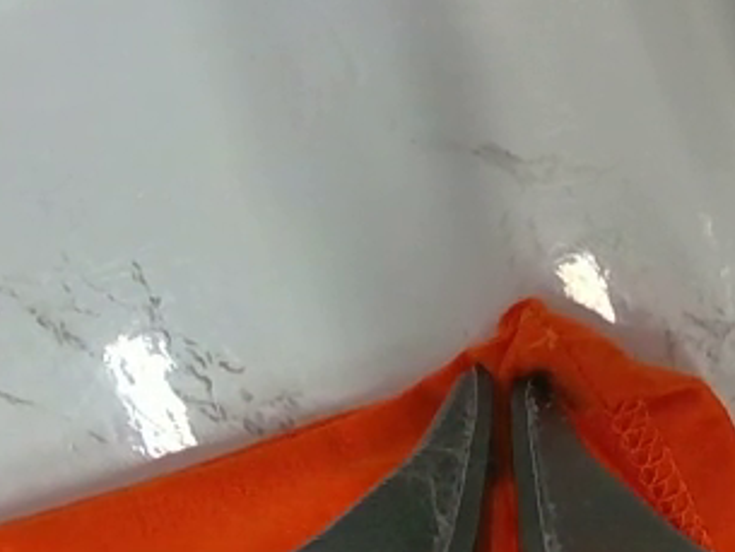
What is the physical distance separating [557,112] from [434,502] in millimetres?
71

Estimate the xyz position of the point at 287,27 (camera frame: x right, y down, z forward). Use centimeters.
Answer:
(-1.2, -3.7, 14.4)

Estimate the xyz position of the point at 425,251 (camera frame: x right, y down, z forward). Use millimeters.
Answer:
(9, -4, 149)

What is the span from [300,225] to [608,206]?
0.159 ft

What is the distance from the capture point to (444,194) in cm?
14.8

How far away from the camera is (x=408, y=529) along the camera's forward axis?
0.089 meters

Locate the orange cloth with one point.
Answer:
[651,461]

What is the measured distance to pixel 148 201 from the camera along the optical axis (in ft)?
0.494

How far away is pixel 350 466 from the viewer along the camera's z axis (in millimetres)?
154

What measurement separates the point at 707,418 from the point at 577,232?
0.037m

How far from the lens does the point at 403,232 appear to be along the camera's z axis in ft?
0.489

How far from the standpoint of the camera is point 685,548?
0.080m

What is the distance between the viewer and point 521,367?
0.479 feet

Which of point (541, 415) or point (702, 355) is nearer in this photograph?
point (541, 415)

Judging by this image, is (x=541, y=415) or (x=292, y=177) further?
(x=292, y=177)

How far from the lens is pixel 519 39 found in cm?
14.2
